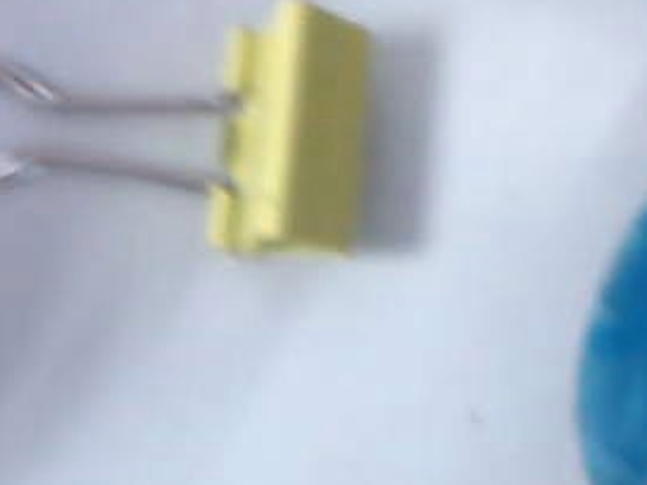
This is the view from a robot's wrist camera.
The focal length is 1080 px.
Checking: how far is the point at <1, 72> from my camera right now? about 131 millimeters
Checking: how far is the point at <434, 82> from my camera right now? about 127 millimeters
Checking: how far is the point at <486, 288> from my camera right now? about 123 millimeters
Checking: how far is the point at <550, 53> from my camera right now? about 127 millimeters
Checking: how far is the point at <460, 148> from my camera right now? about 126 millimeters
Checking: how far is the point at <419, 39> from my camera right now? about 128 millimeters
